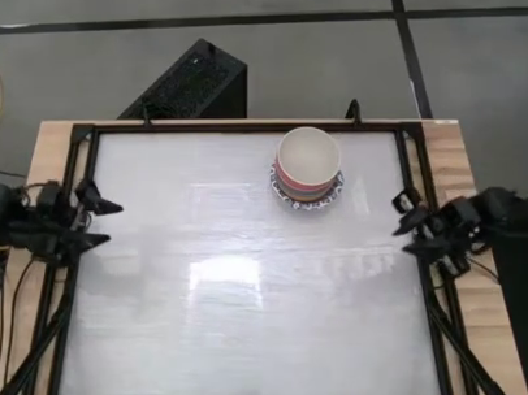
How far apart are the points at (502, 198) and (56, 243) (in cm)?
77.8
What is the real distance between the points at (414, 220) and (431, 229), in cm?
3.9
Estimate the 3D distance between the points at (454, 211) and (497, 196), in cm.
8.6
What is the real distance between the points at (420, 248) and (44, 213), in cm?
65.8
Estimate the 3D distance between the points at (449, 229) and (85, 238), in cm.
64.7
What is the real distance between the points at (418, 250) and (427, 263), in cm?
4.9
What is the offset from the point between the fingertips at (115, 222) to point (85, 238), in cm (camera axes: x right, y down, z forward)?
-4.3, 2.5, -3.4
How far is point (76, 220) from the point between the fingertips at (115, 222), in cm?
7.8
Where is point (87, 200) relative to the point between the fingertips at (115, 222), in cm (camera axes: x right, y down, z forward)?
-6.1, -4.0, 2.8
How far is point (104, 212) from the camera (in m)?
0.81
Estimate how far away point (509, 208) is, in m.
0.71
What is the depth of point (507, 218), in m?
0.82
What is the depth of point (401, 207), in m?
0.81
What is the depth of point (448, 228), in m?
0.74
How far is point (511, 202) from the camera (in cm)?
73.2
